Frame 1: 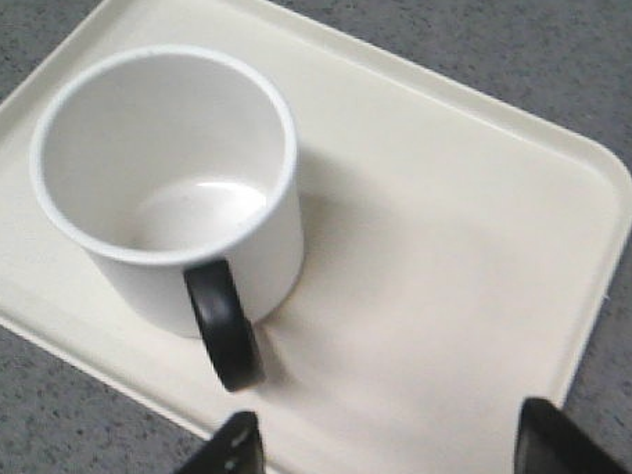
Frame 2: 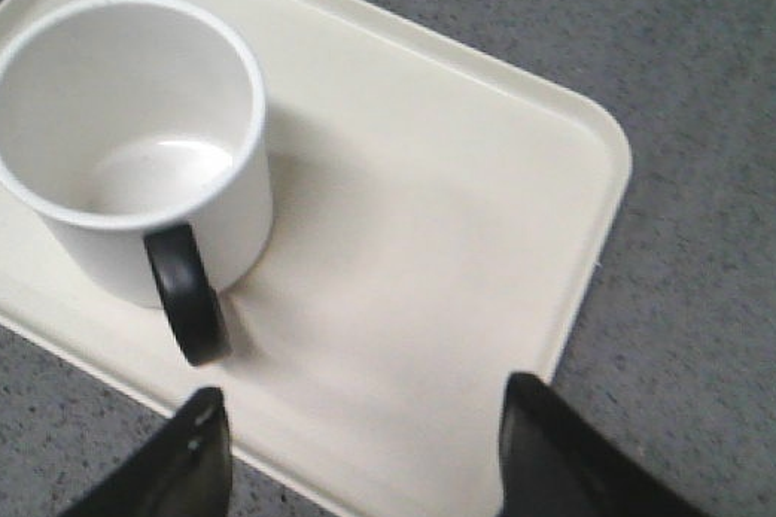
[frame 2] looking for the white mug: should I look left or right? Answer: left
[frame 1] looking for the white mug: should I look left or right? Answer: left
